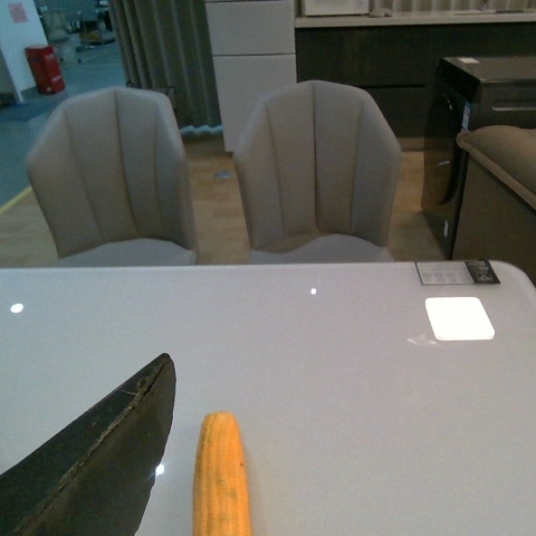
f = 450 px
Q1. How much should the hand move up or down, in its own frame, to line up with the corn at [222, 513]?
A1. Go 28.5 cm down.

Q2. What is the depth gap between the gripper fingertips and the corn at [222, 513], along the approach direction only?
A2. Estimated 14.1 cm.

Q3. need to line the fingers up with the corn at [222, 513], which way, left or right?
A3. The answer is left.

